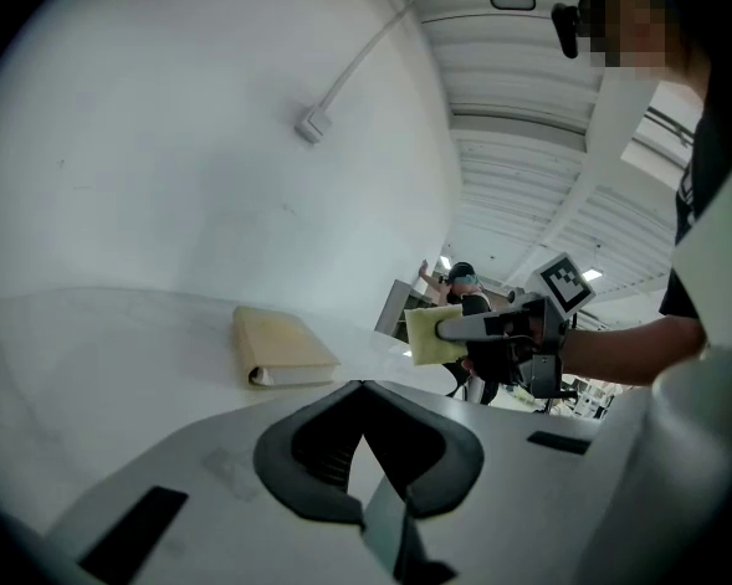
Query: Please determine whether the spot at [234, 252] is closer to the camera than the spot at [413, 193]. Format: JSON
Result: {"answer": true}
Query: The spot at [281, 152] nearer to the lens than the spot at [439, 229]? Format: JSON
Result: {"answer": true}
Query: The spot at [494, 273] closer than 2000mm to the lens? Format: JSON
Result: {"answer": false}
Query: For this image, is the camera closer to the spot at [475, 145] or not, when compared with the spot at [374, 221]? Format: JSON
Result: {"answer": false}
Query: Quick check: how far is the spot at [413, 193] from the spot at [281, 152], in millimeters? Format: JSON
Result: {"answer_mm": 887}
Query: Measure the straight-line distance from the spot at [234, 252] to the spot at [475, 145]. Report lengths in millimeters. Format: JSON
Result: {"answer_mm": 2145}
